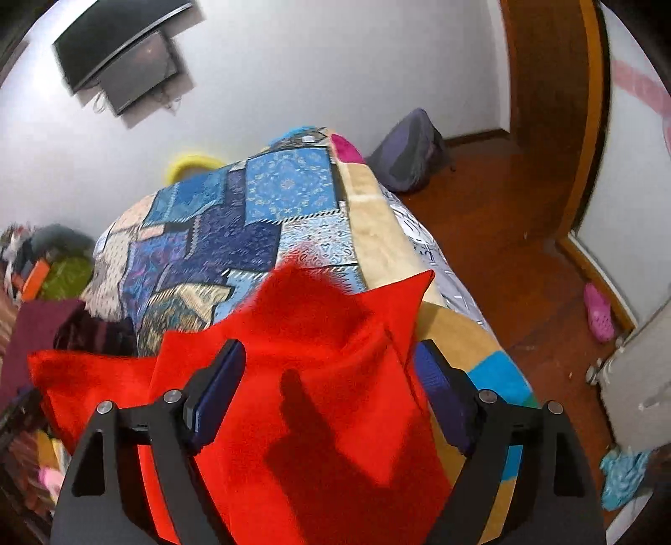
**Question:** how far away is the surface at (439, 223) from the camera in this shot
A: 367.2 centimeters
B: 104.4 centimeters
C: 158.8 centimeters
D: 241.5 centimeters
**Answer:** B

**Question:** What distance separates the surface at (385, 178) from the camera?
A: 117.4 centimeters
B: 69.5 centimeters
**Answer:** A

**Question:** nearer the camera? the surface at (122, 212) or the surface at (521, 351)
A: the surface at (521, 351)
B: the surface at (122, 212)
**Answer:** A

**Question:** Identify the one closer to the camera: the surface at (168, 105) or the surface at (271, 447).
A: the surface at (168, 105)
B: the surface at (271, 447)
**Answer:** B

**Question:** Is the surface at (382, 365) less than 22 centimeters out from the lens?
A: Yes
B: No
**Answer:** A

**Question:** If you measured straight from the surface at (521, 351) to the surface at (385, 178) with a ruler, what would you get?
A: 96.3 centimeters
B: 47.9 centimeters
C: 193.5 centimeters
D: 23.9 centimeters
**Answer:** A

